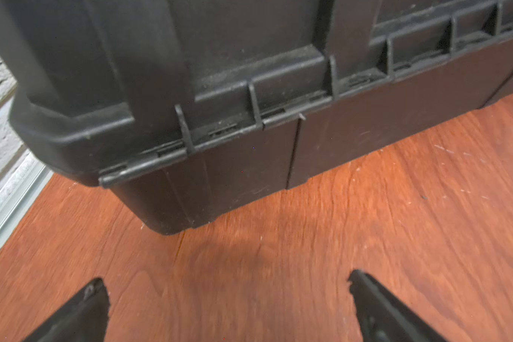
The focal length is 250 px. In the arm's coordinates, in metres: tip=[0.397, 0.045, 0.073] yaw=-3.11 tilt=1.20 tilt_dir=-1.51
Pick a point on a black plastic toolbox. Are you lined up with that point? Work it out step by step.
Black plastic toolbox: pixel (224, 49)
Where the gripper would land if it went straight down: (241, 317)
Gap right in the picture ≈ 0.002 m
Gap up in the picture ≈ 0.051 m
Picture right, in the arm's axes = (cos(yaw), sin(yaw)) = (cos(-3.11), sin(-3.11)) = (-1.000, -0.032)
Picture up, in the arm's axes = (-sin(yaw), cos(yaw)) = (0.032, -1.000)
Move = gap right × picture right + gap up × picture up = 0.002 × (-1.000, -0.032) + 0.051 × (0.032, -1.000) = (0.000, -0.051) m
New position = tip + move = (0.397, 0.045) + (0.000, -0.051) = (0.397, -0.006) m
Distance to move = √(0.000² + (-0.051)²) = 0.051 m
Lined up (within 0.02 m)? 0.051 ≥ 0.02, so no
